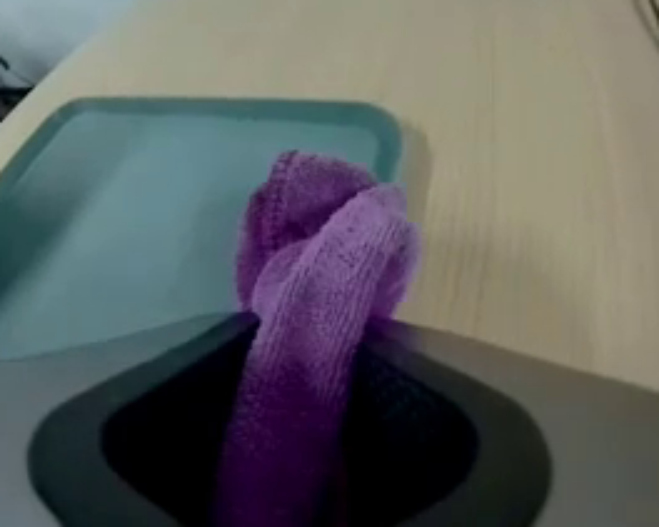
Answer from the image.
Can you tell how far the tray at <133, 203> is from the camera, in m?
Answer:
Roughly 0.229 m.
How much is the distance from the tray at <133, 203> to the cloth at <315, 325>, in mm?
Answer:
Best guess: 188 mm.
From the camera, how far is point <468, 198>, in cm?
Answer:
About 18.2 cm from the camera.
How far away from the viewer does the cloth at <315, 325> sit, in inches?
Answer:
Approximately 3.8 in.
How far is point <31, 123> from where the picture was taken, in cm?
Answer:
It's roughly 31.4 cm from the lens.
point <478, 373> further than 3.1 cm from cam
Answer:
yes
